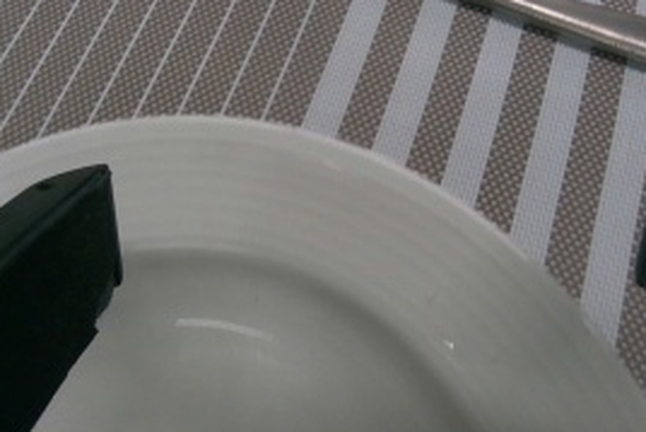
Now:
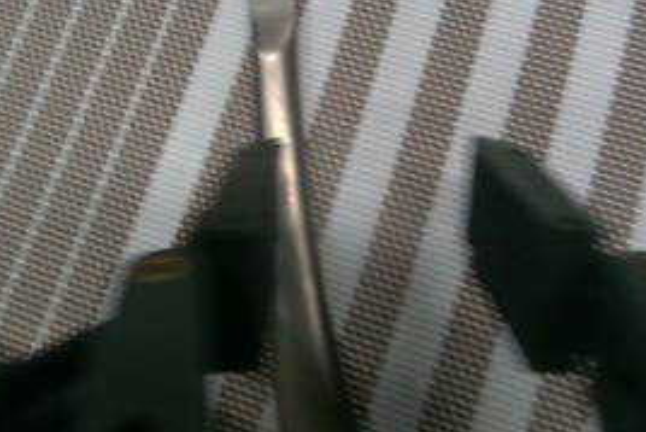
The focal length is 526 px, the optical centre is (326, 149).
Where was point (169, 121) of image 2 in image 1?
[339, 20]
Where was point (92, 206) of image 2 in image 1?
[279, 77]
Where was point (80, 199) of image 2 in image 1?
[269, 72]
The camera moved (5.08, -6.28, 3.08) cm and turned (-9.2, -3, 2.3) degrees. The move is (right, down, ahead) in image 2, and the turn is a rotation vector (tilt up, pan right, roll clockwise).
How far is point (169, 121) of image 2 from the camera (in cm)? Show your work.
Same point in image 1: (339, 20)
Lens distortion: small
With the camera's turn undone = (339, 20) rotated by (9.2, 3, -2.3) degrees = (361, -76)
Shift in y = -76 - 121 = -197 px
Pixels from centre = -76 - 149 = -225 px
Depth = (focal length · move down - pixels from centre · move ahead) / shift = (526 · (-6.28) - (-225) · 3.08) / (-197) = (-3303.28 - (-693)) / (-197) = -2610.28 / (-197) = 13.3 cm
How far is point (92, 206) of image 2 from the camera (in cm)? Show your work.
Same point in image 1: (279, 77)
Lens distortion: small
With the camera's turn undone = (279, 77) rotated by (9.2, 3, -2.3) degrees = (301, -10)
Shift in y = -10 - 206 = -216 px
Pixels from centre = -10 - 149 = -159 px
Depth = (focal length · move down - pixels from centre · move ahead) / shift = (526 · (-6.28) - (-159) · 3.08) / (-216) = (-3303.28 - (-489.72)) / (-216) = -2813.56 / (-216) = 13.0 cm
